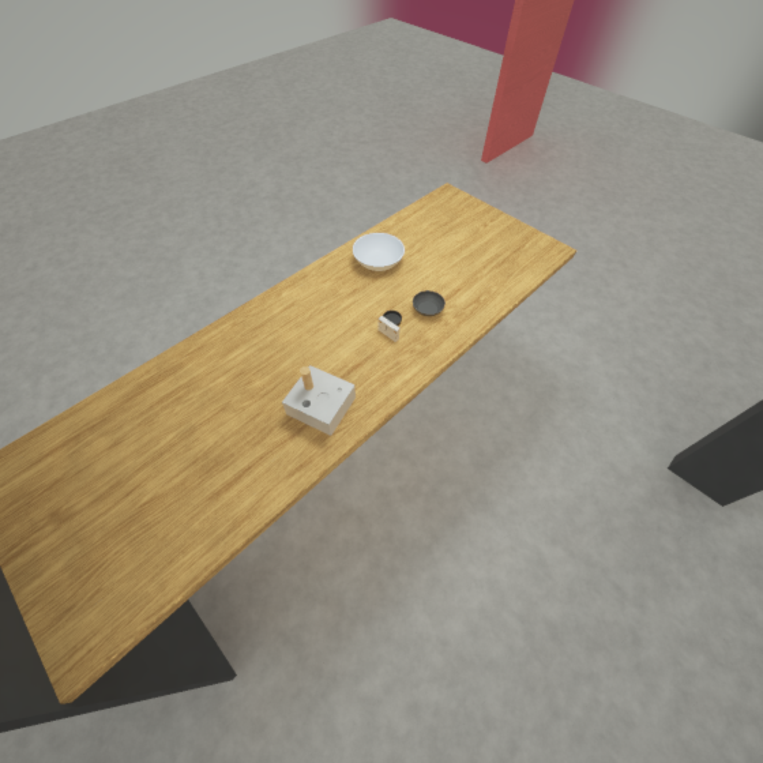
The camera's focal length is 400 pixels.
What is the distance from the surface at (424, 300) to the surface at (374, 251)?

about 0.256 m

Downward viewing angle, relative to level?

about 56 deg

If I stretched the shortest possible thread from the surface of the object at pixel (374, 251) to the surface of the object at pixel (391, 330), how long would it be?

about 0.188 m

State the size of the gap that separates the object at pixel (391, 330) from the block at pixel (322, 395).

about 0.197 m

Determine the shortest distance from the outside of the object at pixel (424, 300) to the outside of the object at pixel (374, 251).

about 0.122 m

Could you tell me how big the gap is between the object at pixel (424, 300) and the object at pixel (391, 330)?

about 0.092 m

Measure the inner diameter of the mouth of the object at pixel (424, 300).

about 0.087 m

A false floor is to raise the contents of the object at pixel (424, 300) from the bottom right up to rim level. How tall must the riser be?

about 0.025 m

